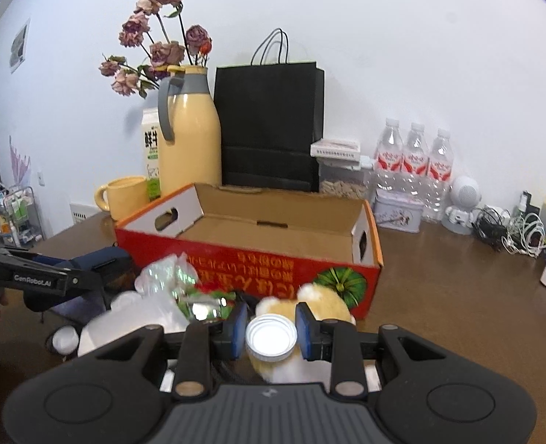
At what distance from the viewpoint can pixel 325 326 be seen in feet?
0.322

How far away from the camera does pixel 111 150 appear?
0.908 meters

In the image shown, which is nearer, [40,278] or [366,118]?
[40,278]

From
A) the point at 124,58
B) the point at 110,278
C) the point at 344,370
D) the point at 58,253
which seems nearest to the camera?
the point at 344,370

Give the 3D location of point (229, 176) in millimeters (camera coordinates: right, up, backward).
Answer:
(-104, 111, -649)

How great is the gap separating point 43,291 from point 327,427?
23.7 centimetres

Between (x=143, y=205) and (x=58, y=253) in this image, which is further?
(x=143, y=205)

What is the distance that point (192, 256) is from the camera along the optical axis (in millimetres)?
292

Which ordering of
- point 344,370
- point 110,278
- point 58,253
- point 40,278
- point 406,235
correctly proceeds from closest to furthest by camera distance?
1. point 344,370
2. point 40,278
3. point 110,278
4. point 58,253
5. point 406,235

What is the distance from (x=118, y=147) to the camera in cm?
89.0

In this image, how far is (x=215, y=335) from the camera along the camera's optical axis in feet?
0.302

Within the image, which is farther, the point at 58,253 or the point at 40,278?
the point at 58,253

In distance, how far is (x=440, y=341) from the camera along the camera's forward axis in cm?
23.6

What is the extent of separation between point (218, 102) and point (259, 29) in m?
0.244

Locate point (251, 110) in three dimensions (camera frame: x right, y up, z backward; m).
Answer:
(-0.047, 0.252, -0.579)

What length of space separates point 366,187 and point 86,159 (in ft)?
3.700

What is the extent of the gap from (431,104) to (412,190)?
8.70 inches

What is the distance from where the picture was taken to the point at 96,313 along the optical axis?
0.776 feet

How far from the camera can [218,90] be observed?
58.9 centimetres

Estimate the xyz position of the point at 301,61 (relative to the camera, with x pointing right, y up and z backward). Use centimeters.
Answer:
(7.1, 40.5, -59.6)

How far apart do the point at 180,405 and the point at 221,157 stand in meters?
0.633

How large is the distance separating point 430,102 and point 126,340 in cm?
70.0

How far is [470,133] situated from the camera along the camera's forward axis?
1.671 ft
